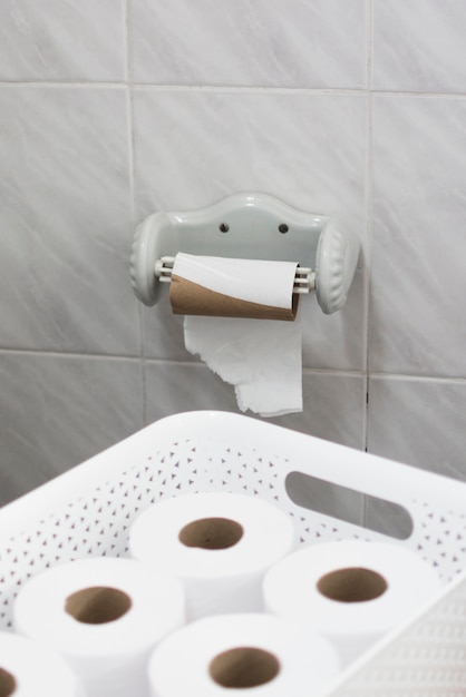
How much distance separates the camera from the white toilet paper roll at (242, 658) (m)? 0.955
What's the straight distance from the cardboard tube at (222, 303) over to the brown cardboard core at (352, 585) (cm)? 32.5
